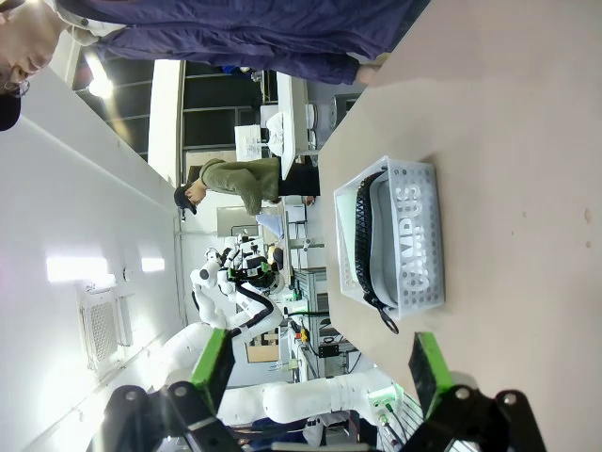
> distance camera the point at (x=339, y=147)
89 centimeters
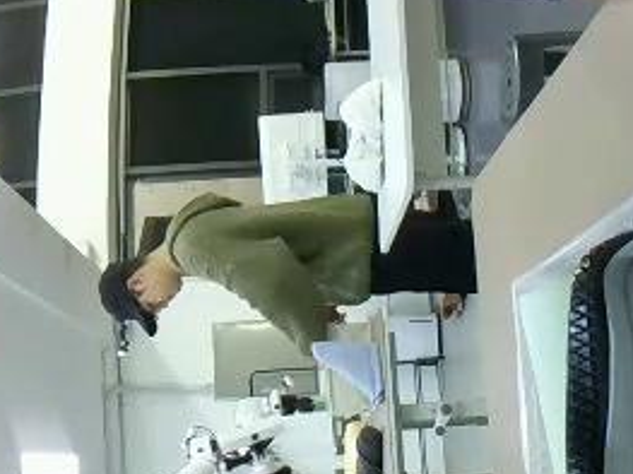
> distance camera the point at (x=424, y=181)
176 centimeters
